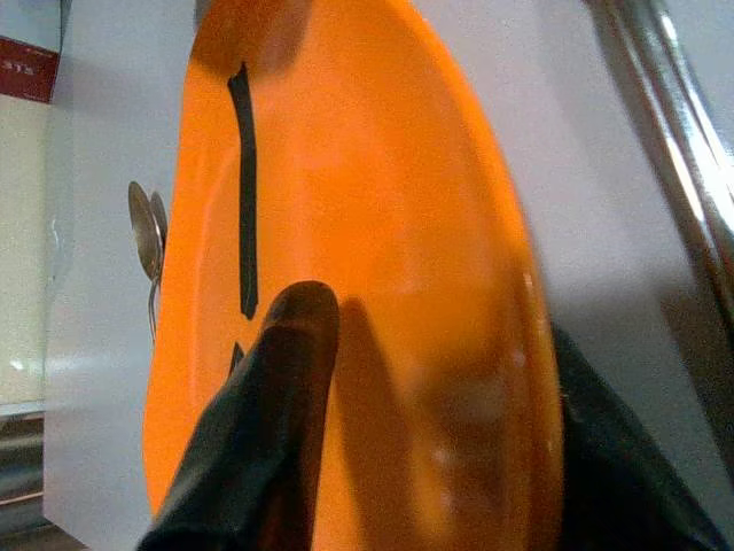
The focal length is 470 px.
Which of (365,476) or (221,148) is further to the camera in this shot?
(221,148)

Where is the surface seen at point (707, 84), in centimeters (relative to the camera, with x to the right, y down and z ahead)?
(4.8, -2.6, 6.5)

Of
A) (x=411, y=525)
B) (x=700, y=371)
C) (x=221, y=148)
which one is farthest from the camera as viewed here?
(x=221, y=148)

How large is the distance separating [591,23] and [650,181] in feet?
0.096

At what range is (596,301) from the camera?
79mm

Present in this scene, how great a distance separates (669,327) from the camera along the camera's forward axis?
0.072 metres

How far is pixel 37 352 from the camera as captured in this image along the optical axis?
0.773m

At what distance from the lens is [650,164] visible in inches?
2.93

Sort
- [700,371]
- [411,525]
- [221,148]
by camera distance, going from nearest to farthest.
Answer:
[700,371]
[411,525]
[221,148]

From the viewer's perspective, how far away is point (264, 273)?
0.524 ft

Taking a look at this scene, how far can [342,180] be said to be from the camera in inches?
4.81

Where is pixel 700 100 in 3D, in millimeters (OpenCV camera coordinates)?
(47, -24, 66)

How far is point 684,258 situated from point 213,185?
0.177 meters

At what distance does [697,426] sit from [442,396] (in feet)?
0.138

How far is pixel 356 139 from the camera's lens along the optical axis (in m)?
0.117

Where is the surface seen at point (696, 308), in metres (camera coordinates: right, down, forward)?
(0.049, 0.006, 0.069)

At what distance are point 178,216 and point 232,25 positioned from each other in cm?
9.2

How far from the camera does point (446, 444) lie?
0.092 metres

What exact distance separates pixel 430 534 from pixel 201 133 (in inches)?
7.03

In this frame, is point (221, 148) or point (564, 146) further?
point (221, 148)

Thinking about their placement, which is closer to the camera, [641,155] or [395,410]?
[641,155]

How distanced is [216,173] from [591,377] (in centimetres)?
17.1

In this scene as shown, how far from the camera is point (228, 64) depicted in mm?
180
